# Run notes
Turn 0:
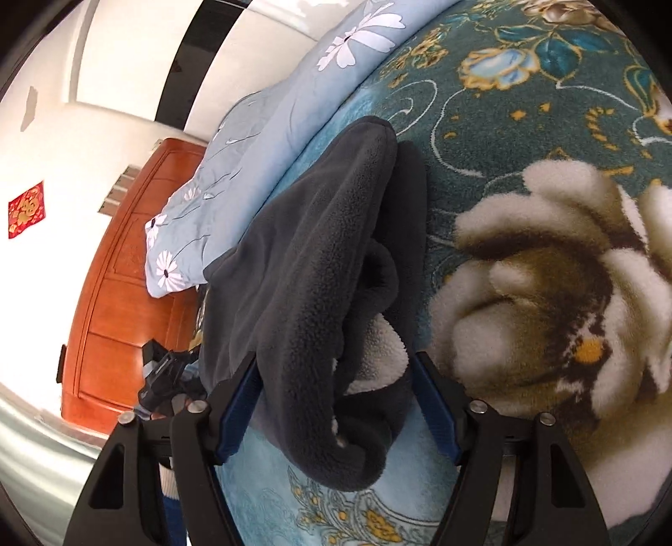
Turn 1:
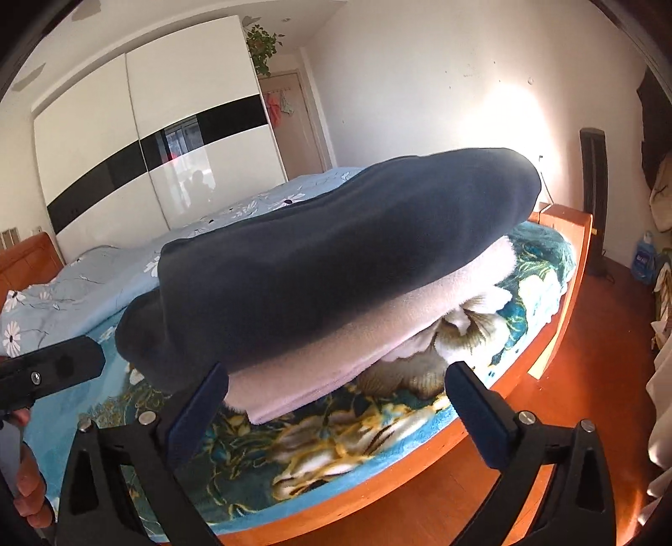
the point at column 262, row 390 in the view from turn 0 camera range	10.5 cm
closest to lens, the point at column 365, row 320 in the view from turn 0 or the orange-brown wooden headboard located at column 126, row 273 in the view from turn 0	the point at column 365, row 320 in the view from turn 0
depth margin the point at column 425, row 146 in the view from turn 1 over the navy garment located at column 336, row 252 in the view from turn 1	172.7 cm
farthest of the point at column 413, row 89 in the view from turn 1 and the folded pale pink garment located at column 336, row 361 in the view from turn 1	the point at column 413, row 89 in the view from turn 1
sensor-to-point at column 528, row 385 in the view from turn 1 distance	58.9 cm
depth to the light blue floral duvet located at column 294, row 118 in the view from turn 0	36.7 cm
